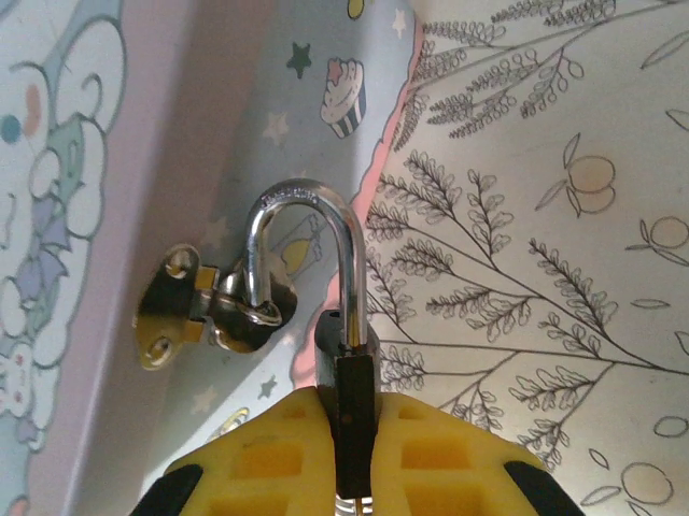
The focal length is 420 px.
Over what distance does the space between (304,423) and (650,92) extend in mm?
102

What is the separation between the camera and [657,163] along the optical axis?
9.1 centimetres

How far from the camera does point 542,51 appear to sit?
0.339 feet

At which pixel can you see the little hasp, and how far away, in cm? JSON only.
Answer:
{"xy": [188, 311], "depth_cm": 7.6}

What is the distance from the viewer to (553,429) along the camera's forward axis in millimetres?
100

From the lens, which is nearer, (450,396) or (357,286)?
(357,286)

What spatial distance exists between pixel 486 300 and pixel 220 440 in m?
0.07

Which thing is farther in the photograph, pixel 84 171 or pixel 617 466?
pixel 617 466

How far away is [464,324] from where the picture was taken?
0.11m

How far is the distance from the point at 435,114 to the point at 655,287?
2.67 inches

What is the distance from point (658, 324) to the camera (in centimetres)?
9.0

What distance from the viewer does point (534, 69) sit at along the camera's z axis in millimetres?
104

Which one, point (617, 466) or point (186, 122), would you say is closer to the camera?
point (186, 122)

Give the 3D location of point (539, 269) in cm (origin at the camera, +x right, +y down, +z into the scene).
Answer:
(4.7, 0.3, 10.2)

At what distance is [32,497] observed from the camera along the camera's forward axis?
0.07 metres

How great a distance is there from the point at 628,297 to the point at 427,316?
0.155 ft

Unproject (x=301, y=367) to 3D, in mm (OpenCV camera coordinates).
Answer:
(-13, 31, 118)

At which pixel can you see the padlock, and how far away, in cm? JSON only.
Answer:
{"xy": [347, 360], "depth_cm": 7.6}

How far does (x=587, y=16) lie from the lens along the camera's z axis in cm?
9.9
